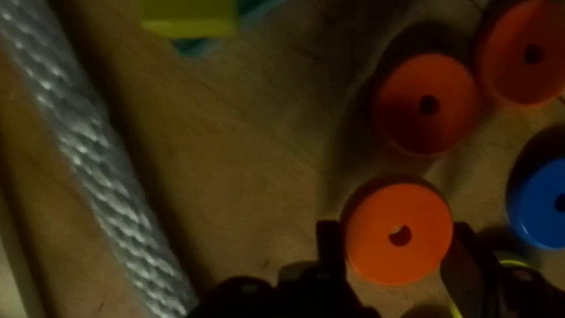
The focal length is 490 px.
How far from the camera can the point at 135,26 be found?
0.164 metres

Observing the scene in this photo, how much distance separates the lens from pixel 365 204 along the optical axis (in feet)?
0.495

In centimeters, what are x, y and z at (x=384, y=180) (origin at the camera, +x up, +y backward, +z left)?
(-0.7, -15.4, -3.2)

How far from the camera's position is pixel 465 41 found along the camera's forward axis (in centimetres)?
16.9

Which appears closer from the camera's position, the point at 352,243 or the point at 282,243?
the point at 352,243

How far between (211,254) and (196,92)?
59 millimetres

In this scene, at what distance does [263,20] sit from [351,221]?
0.072m

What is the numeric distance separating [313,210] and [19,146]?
0.336 ft

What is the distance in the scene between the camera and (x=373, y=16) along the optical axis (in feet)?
0.547

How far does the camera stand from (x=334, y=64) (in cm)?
16.9

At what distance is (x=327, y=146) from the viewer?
17.4 cm

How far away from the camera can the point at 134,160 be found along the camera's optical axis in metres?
0.172

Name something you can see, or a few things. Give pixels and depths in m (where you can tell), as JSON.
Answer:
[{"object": "rope", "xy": [94, 153]}, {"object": "blue disc", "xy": [563, 223], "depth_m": 0.173}]

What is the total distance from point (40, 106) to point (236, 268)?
85 millimetres

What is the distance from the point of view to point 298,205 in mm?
178

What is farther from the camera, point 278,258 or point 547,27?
point 278,258

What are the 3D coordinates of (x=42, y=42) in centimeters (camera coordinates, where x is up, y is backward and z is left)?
(3.4, -15.1, 7.1)
